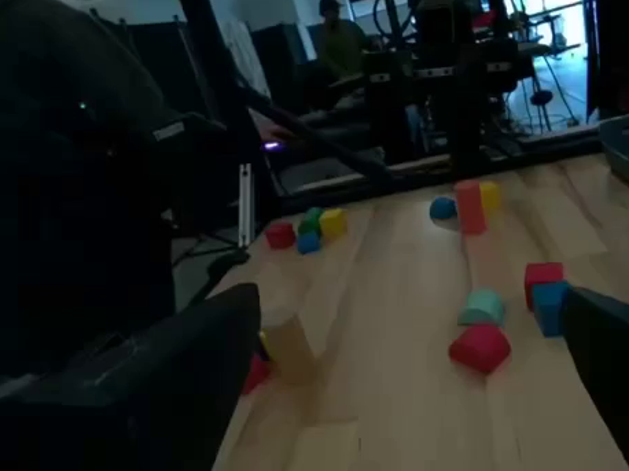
Query: Would shoving the blue block at (548, 293) rightward bring it closer to the middle of the picture? Return JSON.
Result: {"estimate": "no"}
Query: If someone blew on the green block at (484, 312) from the side facing away from the middle of the photo, which way would it drift in the image, left or right? Return JSON.
Result: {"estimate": "left"}
